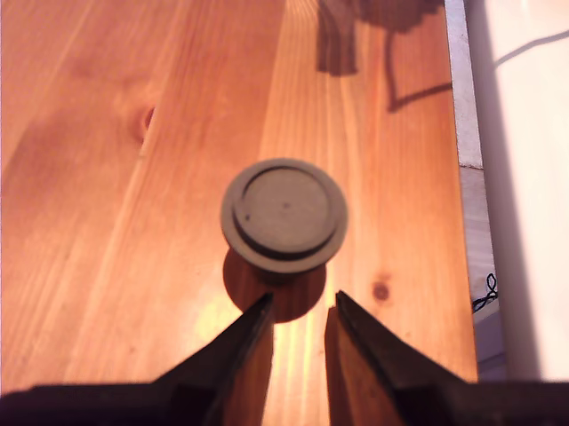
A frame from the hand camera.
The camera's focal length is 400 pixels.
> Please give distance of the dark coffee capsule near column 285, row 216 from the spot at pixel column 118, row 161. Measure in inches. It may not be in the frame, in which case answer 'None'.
Around 3.5 inches
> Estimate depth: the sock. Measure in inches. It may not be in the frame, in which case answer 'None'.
None
